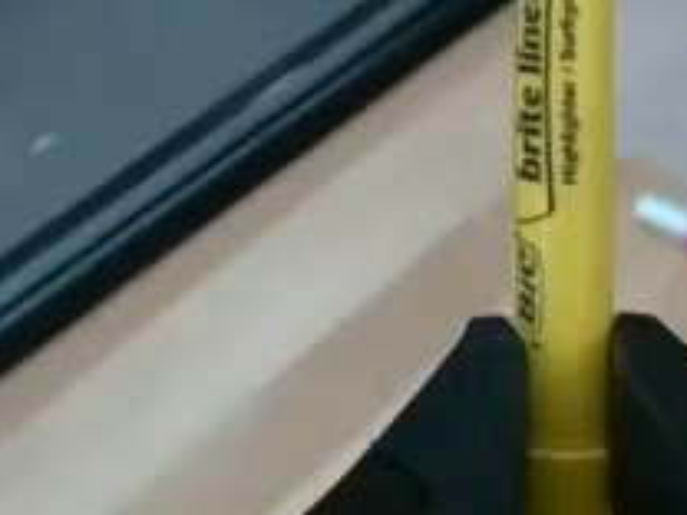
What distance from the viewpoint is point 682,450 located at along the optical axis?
74 mm

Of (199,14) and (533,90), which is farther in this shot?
(199,14)

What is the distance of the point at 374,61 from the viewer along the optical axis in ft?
1.777

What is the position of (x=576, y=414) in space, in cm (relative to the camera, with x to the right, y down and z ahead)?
(1.9, 1.2, 8.5)

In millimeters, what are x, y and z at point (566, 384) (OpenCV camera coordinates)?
(19, 10, 89)

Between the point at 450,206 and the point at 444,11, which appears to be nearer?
the point at 450,206

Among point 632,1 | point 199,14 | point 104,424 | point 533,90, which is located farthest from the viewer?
point 199,14

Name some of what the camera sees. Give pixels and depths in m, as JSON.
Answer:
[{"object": "barrel", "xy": [553, 311], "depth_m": 0.097}, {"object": "yellow highlighter", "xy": [556, 8], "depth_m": 0.097}]

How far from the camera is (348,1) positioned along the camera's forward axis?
232.5 centimetres

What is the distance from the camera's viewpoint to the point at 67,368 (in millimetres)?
458

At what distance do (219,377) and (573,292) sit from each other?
344mm

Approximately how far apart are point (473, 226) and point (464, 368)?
14.34 inches

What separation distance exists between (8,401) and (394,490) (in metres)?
0.410

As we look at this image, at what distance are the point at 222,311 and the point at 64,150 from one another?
1804 mm

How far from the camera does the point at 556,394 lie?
9.1 cm

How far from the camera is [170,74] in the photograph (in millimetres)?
2290

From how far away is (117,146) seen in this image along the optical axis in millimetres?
2139

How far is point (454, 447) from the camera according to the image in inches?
3.00
